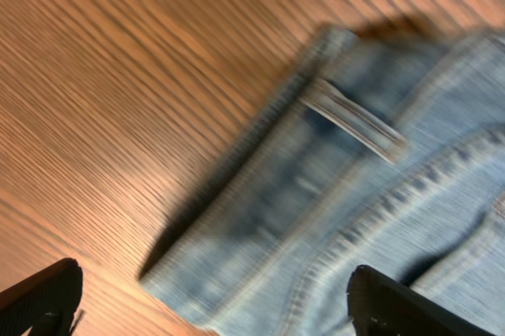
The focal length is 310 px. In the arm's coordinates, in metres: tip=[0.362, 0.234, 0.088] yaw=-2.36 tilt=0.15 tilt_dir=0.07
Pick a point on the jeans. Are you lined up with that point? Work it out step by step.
Jeans: pixel (372, 186)
Spot straight below the gripper: (228, 197)
Offset right in the picture ≈ 0.064 m
Offset up in the picture ≈ 0.012 m
Picture right, in the arm's axes = (cos(yaw), sin(yaw)) = (cos(-2.36), sin(-2.36)) = (-0.710, -0.704)
Picture up, in the arm's axes = (-sin(yaw), cos(yaw)) = (0.704, -0.710)
Move = offset right × picture right + offset up × picture up = 0.064 × (-0.710, -0.704) + 0.012 × (0.704, -0.710) = (-0.037, -0.054) m
Goal = tip + move = (0.362, 0.234) + (-0.037, -0.054) = (0.325, 0.180) m
Length of the move = √((-0.037)² + (-0.054)²) = 0.065 m
Lined up (within 0.02 m)? 0.065 ≥ 0.02, so no
